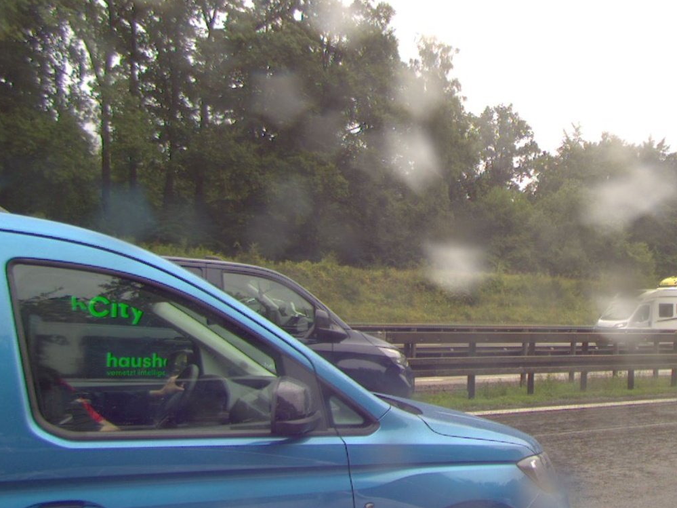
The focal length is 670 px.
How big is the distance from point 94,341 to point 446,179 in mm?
62798

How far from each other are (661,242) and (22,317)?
250 ft

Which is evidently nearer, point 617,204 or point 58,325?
point 58,325

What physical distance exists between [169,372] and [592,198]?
62713 millimetres

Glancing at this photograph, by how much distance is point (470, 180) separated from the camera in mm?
62351

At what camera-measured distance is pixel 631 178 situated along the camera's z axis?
223 feet

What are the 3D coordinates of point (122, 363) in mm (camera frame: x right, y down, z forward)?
(-659, 330, 2164)

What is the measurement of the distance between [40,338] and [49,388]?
1426 mm

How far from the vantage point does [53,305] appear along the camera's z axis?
2155 mm

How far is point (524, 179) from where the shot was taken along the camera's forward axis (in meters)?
70.4

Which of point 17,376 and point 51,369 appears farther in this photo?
point 17,376

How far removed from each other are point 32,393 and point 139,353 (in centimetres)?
138

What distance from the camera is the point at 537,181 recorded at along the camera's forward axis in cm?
6970

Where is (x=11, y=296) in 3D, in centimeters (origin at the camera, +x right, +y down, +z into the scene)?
(-95, 13, 213)

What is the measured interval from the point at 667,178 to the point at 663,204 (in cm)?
745

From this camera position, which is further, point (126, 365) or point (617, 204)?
point (617, 204)

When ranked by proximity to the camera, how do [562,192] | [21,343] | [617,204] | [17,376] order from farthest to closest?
[617,204] > [562,192] > [17,376] > [21,343]

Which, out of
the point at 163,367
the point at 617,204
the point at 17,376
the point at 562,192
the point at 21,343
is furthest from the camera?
the point at 617,204

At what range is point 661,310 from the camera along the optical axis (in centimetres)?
2908

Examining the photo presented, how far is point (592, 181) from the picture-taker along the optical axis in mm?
68632

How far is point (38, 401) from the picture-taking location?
10.5 feet

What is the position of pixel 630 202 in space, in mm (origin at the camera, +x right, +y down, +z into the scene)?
(30555, -5285, 66854)

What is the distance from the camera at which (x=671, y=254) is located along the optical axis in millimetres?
65747
